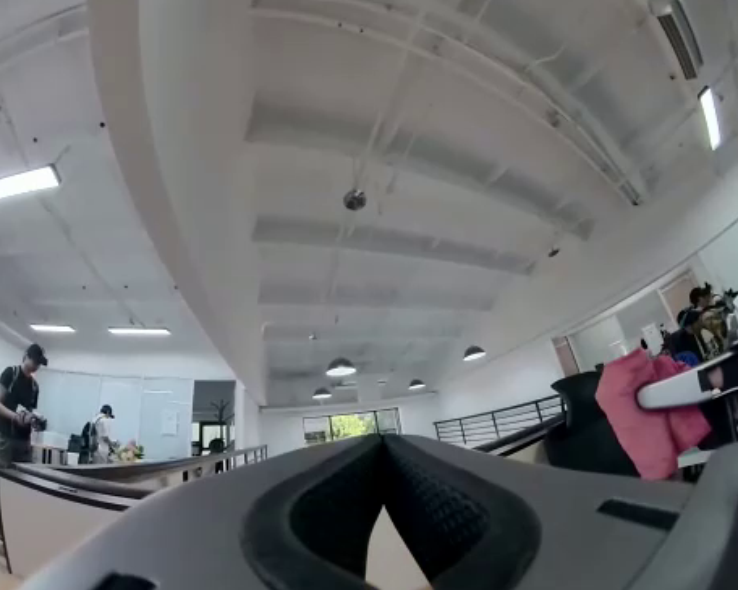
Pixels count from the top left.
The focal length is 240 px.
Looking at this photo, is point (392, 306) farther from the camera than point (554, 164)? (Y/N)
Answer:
Y
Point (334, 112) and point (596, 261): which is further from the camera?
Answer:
point (596, 261)
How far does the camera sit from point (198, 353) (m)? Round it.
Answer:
4.2 metres
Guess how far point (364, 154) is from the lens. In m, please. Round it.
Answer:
2.2 metres
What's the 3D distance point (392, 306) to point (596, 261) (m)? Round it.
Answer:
4.1 metres
